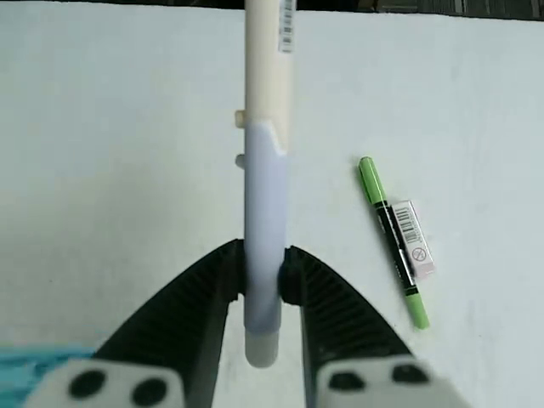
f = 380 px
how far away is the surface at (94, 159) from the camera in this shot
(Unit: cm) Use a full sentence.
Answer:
By my estimate, the surface at (94, 159) is 34.1 cm from the camera.
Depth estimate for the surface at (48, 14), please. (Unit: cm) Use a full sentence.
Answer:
The camera is separated from the surface at (48, 14) by 39.2 cm.
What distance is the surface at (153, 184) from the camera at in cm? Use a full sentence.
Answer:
Seen from the camera, the surface at (153, 184) lies at a depth of 33.0 cm.
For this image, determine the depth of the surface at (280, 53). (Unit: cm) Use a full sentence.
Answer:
From where the picture was taken, the surface at (280, 53) is about 11.1 cm away.
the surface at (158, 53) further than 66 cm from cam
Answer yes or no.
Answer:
No
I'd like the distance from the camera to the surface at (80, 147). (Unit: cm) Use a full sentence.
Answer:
In camera coordinates, the surface at (80, 147) has a depth of 34.5 cm.
